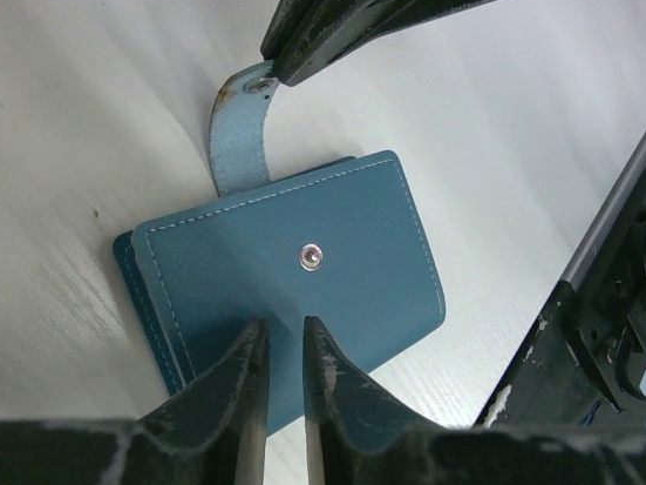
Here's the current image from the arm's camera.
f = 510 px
measured depth of the blue wallet at (306, 246) = 0.164 meters.
sideways offset of the blue wallet at (306, 246) from fingertips = 0.007 meters right.
